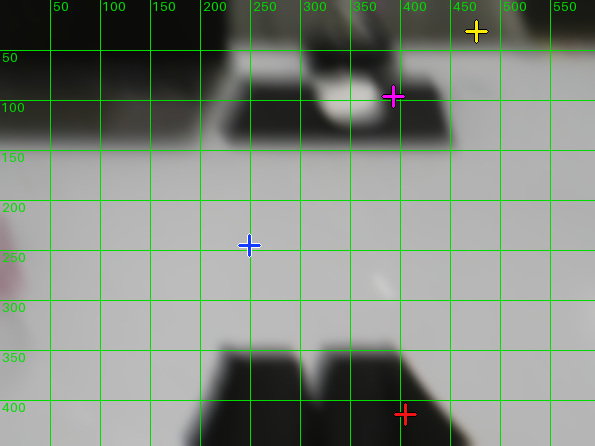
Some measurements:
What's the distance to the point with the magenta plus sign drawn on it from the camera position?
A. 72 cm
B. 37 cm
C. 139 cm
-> A.
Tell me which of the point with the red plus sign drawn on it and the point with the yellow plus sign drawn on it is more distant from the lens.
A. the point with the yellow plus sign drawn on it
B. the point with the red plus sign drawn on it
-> A.
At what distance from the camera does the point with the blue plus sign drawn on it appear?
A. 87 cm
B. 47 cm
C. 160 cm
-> B.
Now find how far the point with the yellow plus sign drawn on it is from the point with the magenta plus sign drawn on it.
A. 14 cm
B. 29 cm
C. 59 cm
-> B.
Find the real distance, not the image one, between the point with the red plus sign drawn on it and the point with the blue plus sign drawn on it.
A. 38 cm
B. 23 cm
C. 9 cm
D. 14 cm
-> A.
